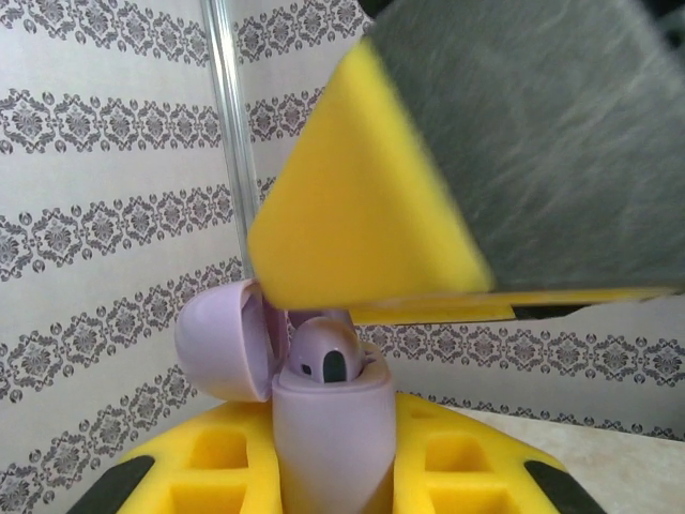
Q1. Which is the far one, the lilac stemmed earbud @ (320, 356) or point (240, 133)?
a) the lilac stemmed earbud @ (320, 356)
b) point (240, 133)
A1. b) point (240, 133)

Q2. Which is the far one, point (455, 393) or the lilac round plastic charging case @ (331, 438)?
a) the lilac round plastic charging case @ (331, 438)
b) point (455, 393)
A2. b) point (455, 393)

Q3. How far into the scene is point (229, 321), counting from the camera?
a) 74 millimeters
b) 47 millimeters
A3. a) 74 millimeters

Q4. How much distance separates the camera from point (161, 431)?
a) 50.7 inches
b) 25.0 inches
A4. b) 25.0 inches

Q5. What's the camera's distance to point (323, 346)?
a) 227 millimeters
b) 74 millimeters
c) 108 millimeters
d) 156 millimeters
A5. b) 74 millimeters

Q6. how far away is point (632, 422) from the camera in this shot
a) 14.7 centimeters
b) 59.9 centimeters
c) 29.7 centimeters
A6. b) 59.9 centimeters

